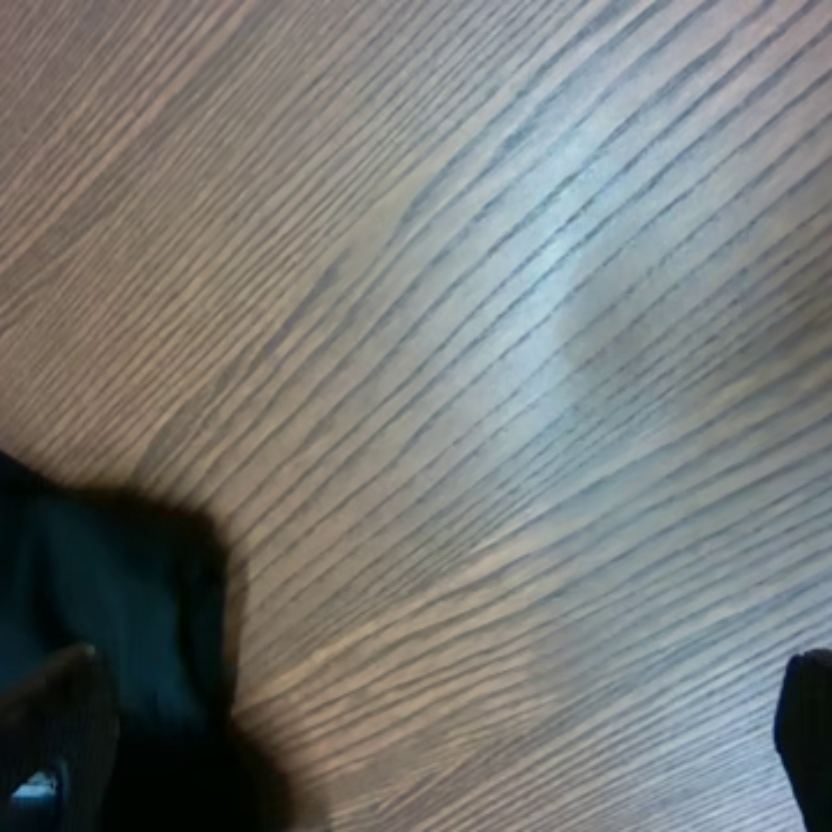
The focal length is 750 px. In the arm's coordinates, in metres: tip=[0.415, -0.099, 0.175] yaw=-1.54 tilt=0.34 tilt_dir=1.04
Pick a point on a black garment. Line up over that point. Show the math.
Black garment: pixel (19, 567)
Where the gripper would land: (598, 389)
Error right in the image: about -0.260 m
Error up in the image: about -0.100 m
Image right, in the arm's axes = (cos(yaw), sin(yaw)) = (cos(-1.54), sin(-1.54)) = (0.031, -1.000)
Image up, in the arm's axes = (-sin(yaw), cos(yaw)) = (1.000, 0.031)
Move = error right * image right + error up * image up = -0.260 * (0.031, -1.000) + (-0.100) * (1.000, 0.031) = (-0.108, 0.257) m
Goal = tip + move = (0.415, -0.099) + (-0.108, 0.257) = (0.307, 0.158) m
Distance to move = sqrt((-0.108)^2 + 0.257^2) = 0.279 m
Already lined up (within 0.02 m)? 0.279 >= 0.02, so no
